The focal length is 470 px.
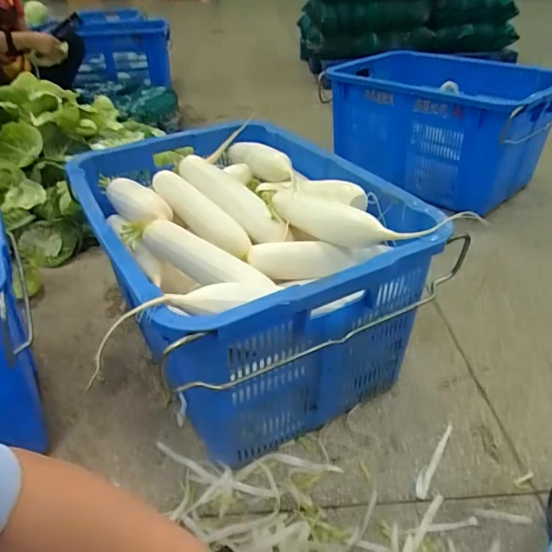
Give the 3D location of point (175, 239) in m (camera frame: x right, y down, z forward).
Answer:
(-0.161, -0.058, 0.745)

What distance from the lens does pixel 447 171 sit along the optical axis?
1435 millimetres

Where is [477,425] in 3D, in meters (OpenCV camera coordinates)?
(0.370, 0.276, 0.861)

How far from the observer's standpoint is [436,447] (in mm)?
820

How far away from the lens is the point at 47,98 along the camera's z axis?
65.95 inches

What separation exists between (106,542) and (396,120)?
4.645ft

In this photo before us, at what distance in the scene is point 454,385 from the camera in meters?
0.934

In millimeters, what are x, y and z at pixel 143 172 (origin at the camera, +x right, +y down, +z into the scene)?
(-319, -248, 1125)

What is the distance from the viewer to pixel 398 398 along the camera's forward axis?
0.921 metres

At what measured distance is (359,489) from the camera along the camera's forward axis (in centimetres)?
76.7

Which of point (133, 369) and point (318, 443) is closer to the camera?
point (318, 443)

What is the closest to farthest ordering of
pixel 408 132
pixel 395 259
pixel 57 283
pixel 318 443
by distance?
pixel 395 259 < pixel 318 443 < pixel 57 283 < pixel 408 132

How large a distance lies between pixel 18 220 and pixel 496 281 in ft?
4.357

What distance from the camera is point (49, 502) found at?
26.4cm

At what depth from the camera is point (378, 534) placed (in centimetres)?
70.7

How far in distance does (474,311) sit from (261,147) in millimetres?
625

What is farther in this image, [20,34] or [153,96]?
[153,96]

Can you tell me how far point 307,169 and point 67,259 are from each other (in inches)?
31.12

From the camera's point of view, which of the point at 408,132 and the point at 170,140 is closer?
the point at 170,140

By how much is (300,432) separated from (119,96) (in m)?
1.972

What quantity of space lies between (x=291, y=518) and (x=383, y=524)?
141mm

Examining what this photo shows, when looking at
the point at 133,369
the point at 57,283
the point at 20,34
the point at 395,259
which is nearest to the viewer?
the point at 395,259

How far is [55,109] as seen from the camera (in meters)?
1.664
